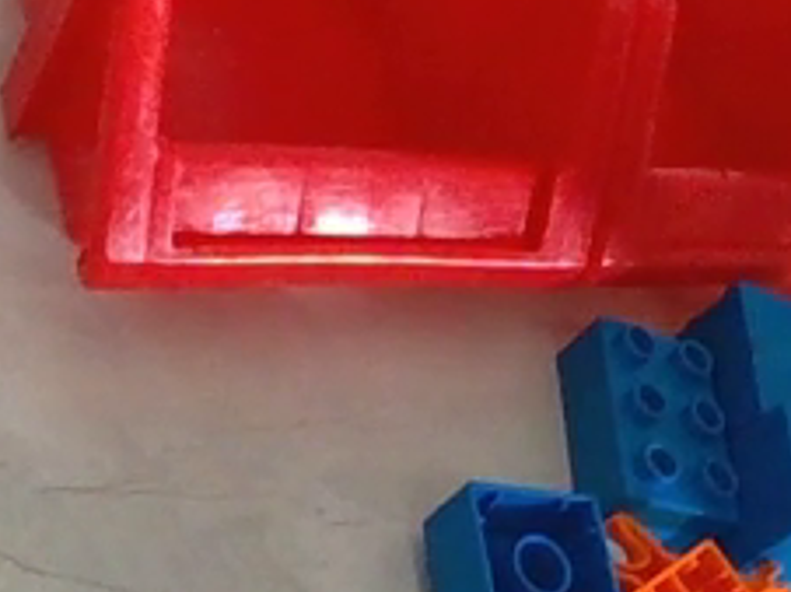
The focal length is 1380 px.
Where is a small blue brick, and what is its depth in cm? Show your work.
Pixel: (645, 425)
Endpoints: (567, 446), (722, 420)
Apparent size = √((722 − 567)² + (446 − 420)²) = 157 px
Actual size ≈ 3.7 cm
Distance = focal length × actual size ÷ apparent size = 1380 × 3.7 ÷ 157 = 32.5 cm
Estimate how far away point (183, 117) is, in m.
0.33
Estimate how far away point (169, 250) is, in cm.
26.0
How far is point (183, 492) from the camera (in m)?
0.27
